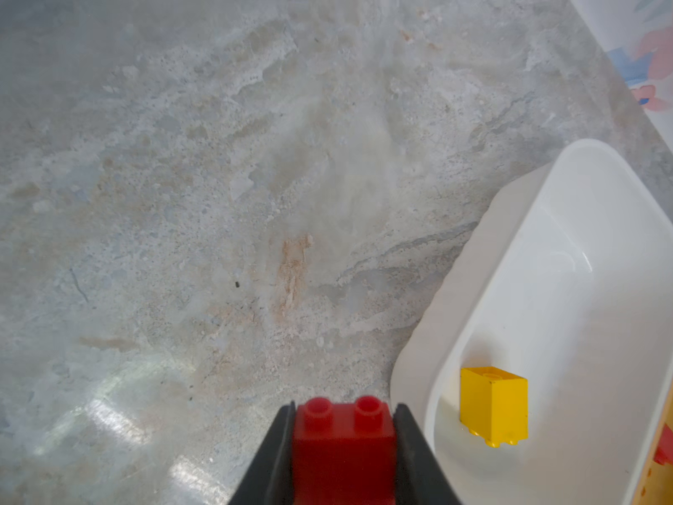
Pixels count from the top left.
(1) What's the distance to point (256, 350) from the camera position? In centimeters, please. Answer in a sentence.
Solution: I'd estimate 18.0 centimetres.
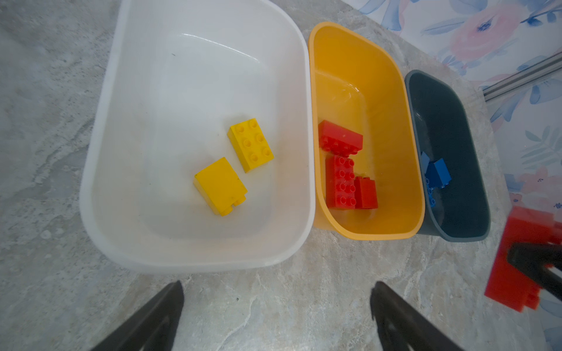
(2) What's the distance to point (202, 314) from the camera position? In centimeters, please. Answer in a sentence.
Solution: I'd estimate 18.2 centimetres.
